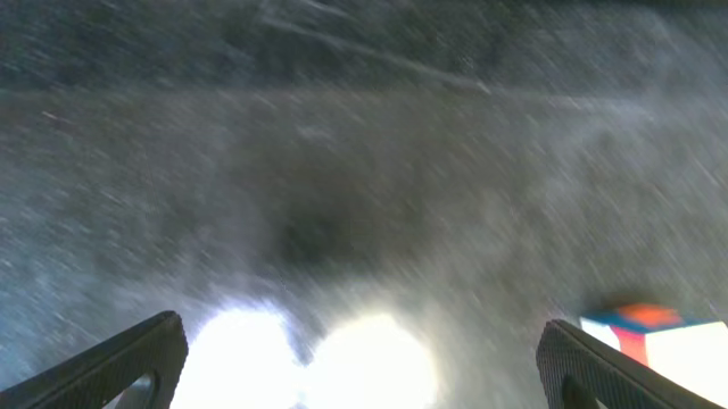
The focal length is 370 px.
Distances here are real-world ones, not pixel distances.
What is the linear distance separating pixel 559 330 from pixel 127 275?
0.218 metres

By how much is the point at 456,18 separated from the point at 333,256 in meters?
0.178

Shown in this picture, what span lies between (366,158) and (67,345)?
20.0 centimetres

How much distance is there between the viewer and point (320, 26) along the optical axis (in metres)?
0.237

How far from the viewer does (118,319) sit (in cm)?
20.8

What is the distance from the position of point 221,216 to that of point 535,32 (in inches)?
9.56

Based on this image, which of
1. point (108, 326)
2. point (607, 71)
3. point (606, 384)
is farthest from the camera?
point (607, 71)

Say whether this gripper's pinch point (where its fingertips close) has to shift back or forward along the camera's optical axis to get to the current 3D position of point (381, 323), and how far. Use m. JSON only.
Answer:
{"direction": "forward", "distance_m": 0.128}

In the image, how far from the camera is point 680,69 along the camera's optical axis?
10.71 inches

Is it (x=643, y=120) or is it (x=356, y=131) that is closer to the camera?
(x=356, y=131)

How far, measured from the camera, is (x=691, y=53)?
0.274 metres

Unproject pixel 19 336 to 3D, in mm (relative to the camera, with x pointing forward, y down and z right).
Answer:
(201, 70, -186)

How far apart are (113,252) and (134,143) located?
64 millimetres

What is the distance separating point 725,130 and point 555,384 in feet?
1.003

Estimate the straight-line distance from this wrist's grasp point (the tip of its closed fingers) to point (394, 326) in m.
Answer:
0.137

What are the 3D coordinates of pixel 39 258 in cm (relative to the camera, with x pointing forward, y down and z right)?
(20.6, 2.8, -18.0)

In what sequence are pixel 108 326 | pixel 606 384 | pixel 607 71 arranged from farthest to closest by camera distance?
pixel 607 71
pixel 108 326
pixel 606 384

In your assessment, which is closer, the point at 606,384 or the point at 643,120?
the point at 606,384

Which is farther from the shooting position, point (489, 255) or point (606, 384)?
point (489, 255)

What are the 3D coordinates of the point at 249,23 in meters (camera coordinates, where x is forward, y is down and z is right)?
(0.231, -0.115, -0.070)

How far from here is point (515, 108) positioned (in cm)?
25.2

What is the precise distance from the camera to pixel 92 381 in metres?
0.066

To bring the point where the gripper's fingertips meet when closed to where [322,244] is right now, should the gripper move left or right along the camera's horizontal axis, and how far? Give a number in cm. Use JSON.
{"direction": "left", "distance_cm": 2.4}

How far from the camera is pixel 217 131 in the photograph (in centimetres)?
22.4

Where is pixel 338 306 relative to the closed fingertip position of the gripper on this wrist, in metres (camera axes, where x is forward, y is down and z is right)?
(0.126, 0.029, -0.015)

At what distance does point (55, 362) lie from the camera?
0.203 metres

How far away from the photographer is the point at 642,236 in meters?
0.257
